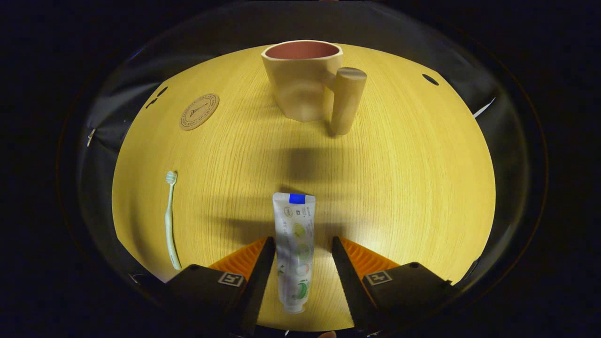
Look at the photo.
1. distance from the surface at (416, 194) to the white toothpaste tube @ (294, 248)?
Approximately 15.6 centimetres
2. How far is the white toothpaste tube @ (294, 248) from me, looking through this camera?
Approximately 11.4 centimetres
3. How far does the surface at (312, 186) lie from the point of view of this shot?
Approximately 15.6 centimetres
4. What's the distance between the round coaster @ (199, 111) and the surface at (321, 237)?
Approximately 29.8 centimetres
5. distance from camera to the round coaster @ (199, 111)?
Approximately 20.9 centimetres
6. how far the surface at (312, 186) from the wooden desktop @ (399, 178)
Approximately 10.6 centimetres
